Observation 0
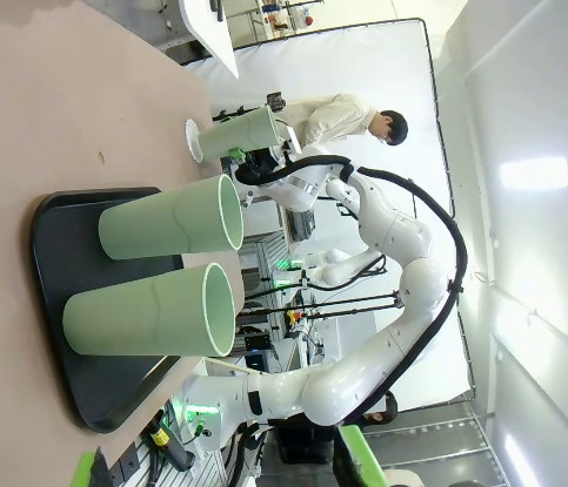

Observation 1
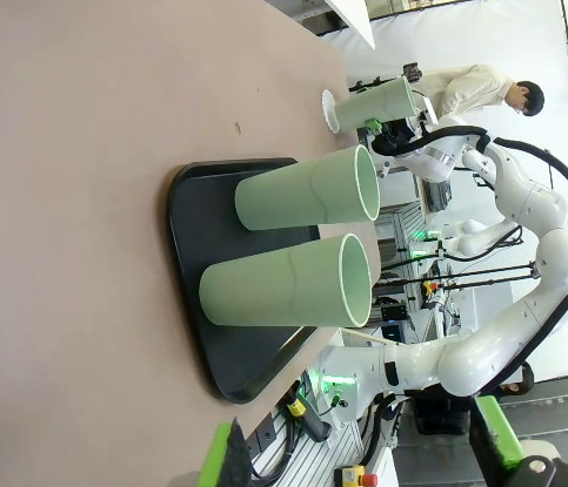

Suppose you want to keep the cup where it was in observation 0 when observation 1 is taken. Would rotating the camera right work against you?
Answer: No.
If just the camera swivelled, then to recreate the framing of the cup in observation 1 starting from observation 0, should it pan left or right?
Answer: Left.
